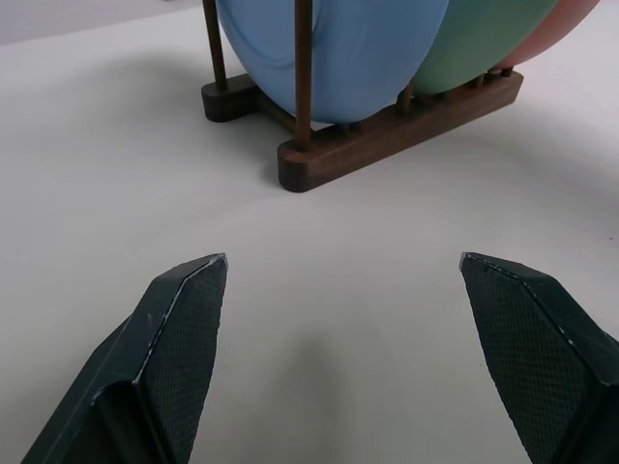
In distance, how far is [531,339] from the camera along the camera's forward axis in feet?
0.23

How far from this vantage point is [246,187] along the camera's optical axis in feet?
0.67

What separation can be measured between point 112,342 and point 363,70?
0.14m

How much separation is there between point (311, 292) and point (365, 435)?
5.6 centimetres

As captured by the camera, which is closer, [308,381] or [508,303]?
[508,303]

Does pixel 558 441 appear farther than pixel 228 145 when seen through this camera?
No

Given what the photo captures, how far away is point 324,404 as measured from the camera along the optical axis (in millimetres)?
119

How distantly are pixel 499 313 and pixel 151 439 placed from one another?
0.238ft

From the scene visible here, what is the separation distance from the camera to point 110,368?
0.191 ft

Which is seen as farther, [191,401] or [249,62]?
[249,62]

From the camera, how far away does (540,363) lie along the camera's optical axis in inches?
2.71

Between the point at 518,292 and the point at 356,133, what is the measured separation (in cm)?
15.7

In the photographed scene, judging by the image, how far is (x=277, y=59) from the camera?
19.4 cm

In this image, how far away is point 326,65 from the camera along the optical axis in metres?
0.17

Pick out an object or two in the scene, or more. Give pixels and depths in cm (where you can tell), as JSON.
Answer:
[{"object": "green plate", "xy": [484, 40]}, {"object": "blue plate", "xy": [338, 49], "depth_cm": 16.0}]

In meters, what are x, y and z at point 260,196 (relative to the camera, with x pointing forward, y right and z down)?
(0.201, -0.026, -0.020)

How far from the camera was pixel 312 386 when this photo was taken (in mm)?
123

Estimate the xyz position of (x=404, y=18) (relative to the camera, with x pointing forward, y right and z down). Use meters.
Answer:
(0.142, 0.036, -0.081)
